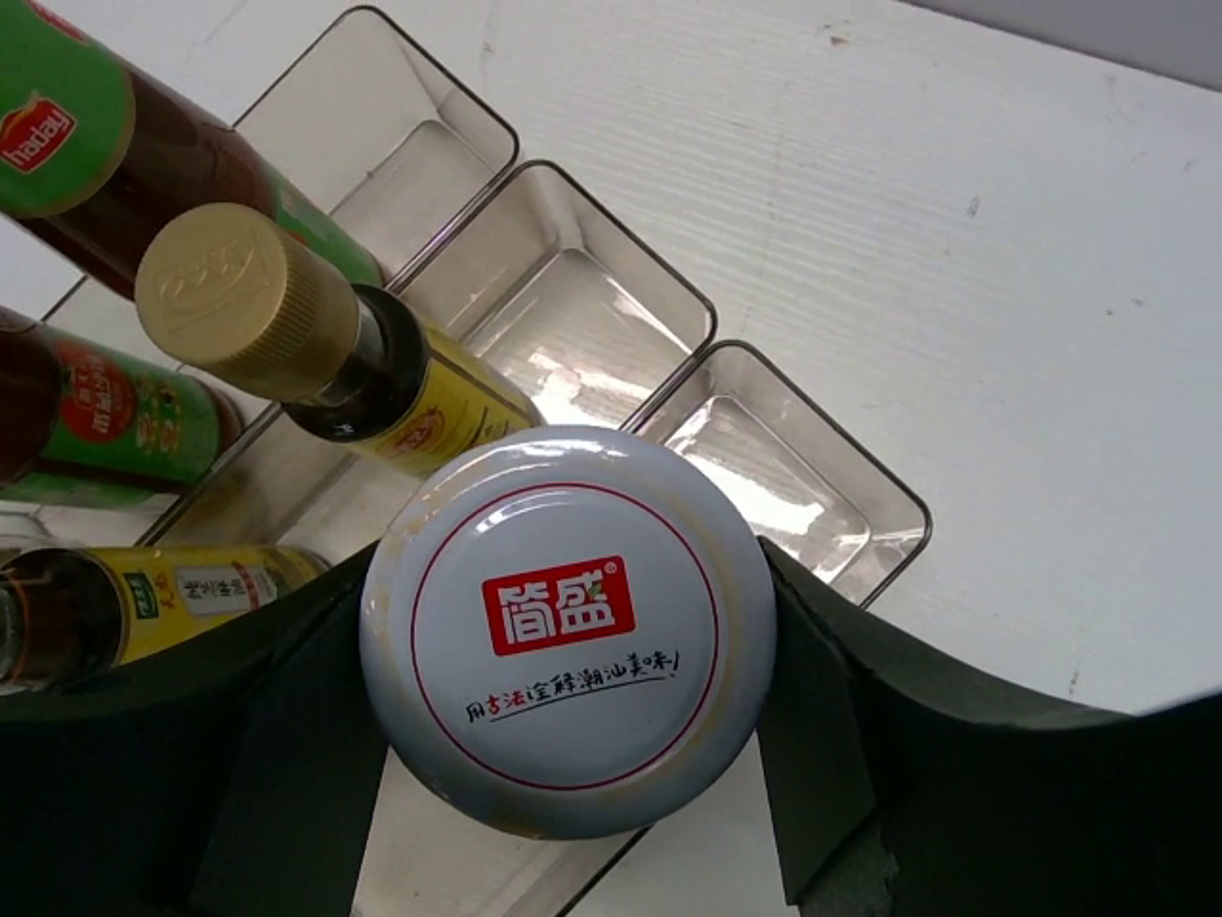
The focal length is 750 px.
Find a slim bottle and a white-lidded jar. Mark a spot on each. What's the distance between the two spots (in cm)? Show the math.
Slim bottle: at (235, 300), depth ≈ 11.9 cm
White-lidded jar: at (569, 616), depth ≈ 10.5 cm
Difference across the image ≈ 7.2 cm
Depth difference = 11.9 − 10.5 = 1.4 cm
Total distance = √(difference across the image² + depth difference²) = √(7.2² + 1.4²) = 7.3 cm
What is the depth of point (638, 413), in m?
0.20
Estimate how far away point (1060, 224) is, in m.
0.26
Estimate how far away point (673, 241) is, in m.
0.27
